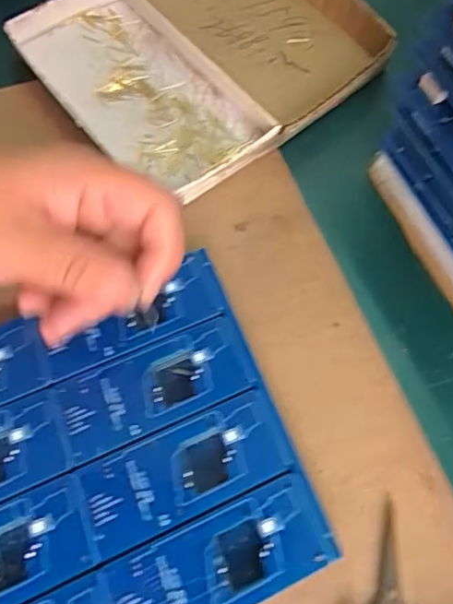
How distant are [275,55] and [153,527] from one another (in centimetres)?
30.7

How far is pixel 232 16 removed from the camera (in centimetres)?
38.6

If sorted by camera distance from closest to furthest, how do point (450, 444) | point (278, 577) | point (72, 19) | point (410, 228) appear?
point (278, 577) → point (450, 444) → point (410, 228) → point (72, 19)

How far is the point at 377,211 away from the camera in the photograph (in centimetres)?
33.5

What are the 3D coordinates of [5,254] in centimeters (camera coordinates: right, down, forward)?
(-8.0, -1.9, 20.2)

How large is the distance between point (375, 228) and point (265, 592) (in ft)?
0.675

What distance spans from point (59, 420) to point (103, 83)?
9.06 inches

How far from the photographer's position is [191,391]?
0.274 m

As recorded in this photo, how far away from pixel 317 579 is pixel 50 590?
11.5 cm

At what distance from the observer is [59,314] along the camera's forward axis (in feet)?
0.716

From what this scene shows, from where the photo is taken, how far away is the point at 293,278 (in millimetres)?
312

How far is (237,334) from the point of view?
284mm

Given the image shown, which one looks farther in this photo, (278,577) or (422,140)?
(422,140)

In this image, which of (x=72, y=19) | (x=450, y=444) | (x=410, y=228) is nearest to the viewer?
(x=450, y=444)

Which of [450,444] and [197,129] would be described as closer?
[450,444]

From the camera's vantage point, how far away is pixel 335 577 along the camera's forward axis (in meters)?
0.260

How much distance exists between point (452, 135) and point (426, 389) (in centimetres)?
13.6

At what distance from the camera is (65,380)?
0.914 feet

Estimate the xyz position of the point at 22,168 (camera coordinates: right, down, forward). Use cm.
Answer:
(-7.6, -5.2, 20.5)

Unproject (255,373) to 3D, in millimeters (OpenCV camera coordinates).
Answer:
(16, 34, 278)

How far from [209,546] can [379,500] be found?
0.084 metres

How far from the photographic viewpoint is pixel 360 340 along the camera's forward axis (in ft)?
0.978

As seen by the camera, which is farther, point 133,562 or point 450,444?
point 450,444
